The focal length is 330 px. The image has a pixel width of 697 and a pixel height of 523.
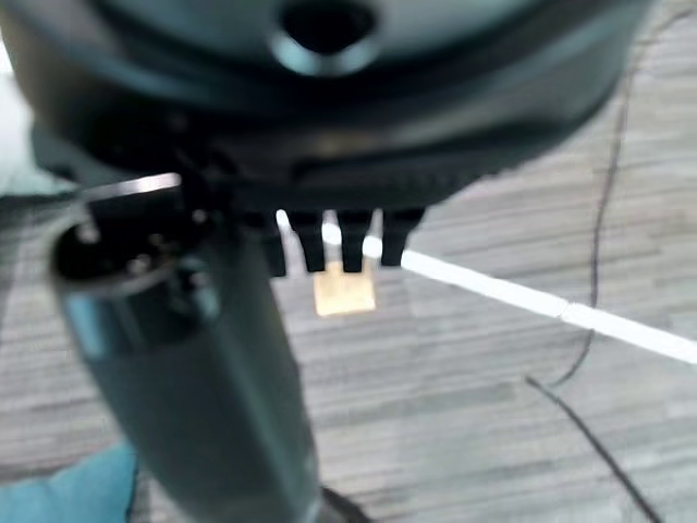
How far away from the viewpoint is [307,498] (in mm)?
109

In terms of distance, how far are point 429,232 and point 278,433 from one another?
689 mm

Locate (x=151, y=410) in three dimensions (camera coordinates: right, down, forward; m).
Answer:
(-0.045, 0.032, 0.075)

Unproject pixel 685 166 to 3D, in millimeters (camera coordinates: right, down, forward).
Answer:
(814, -257, 781)

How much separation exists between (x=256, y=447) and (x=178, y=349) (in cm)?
3.8

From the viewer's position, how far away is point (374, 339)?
66.5cm

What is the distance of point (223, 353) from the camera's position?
0.253ft

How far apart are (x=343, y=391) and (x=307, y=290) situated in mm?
219

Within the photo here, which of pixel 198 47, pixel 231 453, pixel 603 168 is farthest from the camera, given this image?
pixel 603 168

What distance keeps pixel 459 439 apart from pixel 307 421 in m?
0.585

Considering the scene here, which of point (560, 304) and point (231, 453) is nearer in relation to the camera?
point (231, 453)

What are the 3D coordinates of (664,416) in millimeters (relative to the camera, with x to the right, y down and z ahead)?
(584, 265, 598)

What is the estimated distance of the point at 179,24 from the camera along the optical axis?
55mm

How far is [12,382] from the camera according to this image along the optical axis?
0.665m

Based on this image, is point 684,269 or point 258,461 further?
point 684,269

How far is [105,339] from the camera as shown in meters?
0.067

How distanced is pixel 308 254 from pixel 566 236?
765 mm

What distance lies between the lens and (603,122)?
82.3cm

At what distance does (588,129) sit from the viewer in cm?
81.2

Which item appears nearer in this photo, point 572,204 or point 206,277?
point 206,277

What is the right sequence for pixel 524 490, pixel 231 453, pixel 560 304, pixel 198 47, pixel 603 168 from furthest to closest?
1. pixel 603 168
2. pixel 560 304
3. pixel 524 490
4. pixel 231 453
5. pixel 198 47

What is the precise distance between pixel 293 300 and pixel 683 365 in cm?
78.1

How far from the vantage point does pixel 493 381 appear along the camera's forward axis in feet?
2.057
